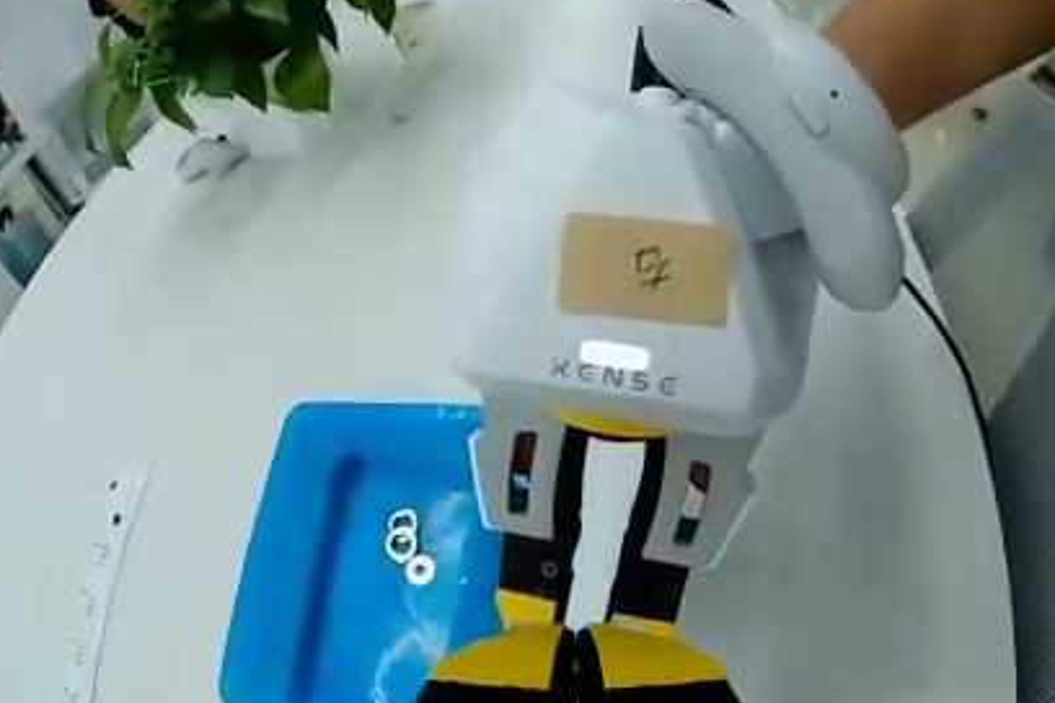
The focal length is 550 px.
**Question:** Ignore everything else; how wide is the tan sticker? Reply in plain English.
**Answer:** My estimate is 0.015 metres.

